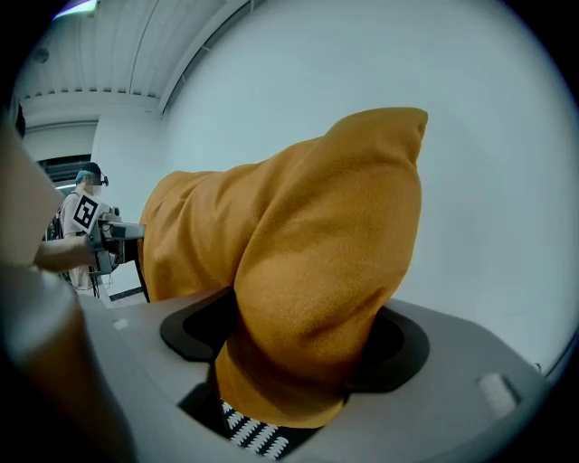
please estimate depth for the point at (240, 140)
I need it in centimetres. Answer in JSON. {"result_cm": 47.2}
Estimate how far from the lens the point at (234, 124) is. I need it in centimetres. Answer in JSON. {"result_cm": 48.4}
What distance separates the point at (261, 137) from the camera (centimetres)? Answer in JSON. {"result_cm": 41.2}
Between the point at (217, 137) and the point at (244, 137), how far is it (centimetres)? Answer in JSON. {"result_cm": 24.5}
